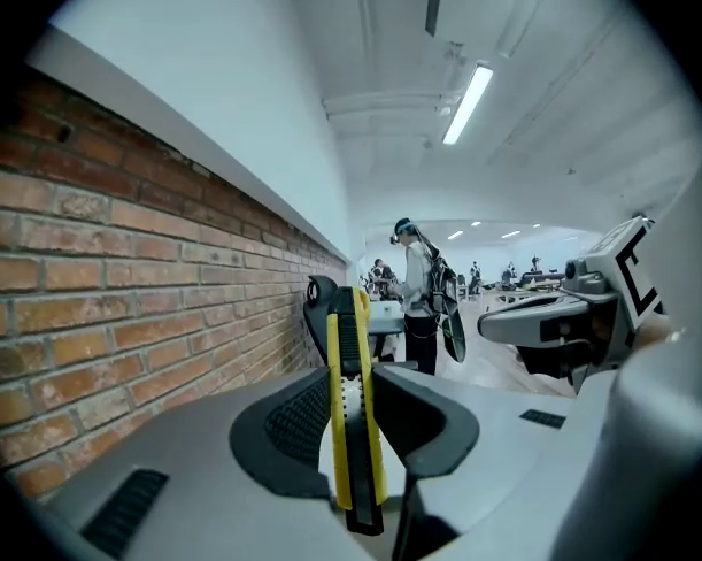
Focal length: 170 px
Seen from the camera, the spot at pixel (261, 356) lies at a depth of 595 mm.
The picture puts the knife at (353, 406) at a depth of 90 mm.
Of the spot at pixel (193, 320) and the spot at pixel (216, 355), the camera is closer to the spot at pixel (193, 320).
